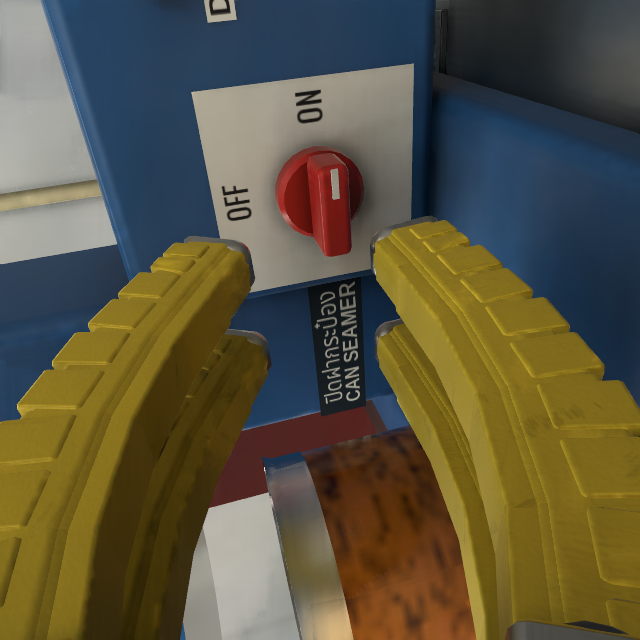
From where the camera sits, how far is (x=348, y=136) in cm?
21.4

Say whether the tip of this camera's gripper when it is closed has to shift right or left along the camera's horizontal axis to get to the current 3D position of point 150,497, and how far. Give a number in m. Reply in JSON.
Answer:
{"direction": "left", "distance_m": 0.034}

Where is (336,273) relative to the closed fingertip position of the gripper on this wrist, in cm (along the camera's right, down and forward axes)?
(0.9, -1.8, 9.9)

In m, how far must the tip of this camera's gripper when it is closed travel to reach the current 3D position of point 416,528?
0.074

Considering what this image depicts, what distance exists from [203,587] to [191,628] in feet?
0.133

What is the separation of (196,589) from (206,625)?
0.016m

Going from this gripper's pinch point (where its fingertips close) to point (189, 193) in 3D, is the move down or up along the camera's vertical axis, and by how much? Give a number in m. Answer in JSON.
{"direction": "up", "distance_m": 0.047}

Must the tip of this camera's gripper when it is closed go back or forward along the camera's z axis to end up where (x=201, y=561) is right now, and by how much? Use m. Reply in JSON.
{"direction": "forward", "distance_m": 0.053}

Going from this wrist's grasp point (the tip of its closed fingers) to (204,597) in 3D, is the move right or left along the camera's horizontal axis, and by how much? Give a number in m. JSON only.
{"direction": "left", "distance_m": 0.040}

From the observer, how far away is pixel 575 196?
0.491 ft

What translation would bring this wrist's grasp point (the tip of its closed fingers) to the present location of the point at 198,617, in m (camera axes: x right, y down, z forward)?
(-0.037, 0.097, 0.020)

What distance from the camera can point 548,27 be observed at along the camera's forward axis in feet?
0.621

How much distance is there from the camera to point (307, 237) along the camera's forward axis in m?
0.232

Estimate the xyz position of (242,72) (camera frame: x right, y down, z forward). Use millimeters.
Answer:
(-28, -90, 192)

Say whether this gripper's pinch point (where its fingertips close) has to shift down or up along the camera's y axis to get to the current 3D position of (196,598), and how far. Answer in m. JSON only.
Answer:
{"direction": "down", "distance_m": 0.093}

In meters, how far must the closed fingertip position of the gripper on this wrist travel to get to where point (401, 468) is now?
0.065

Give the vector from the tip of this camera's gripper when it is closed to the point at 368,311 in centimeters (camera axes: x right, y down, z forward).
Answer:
(2.7, -0.1, 14.1)

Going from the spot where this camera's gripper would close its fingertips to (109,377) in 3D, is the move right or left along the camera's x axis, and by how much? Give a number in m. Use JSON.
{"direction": "left", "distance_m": 0.037}

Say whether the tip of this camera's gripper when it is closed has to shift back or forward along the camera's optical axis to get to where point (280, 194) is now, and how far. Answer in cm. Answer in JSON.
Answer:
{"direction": "forward", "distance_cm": 6.2}
